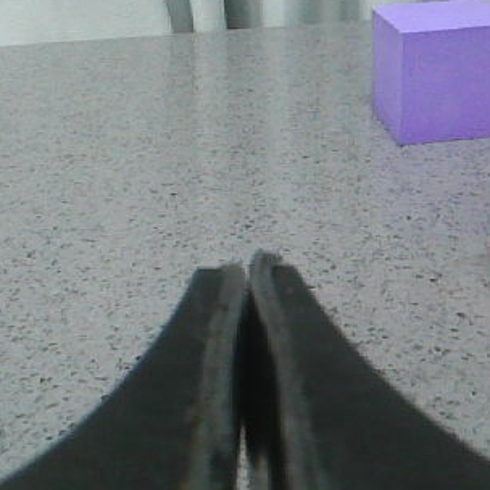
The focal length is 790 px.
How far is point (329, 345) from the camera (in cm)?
9.2
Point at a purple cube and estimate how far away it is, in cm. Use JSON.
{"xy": [447, 57], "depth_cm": 38.9}
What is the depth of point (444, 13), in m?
0.416
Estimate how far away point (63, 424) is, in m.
0.230
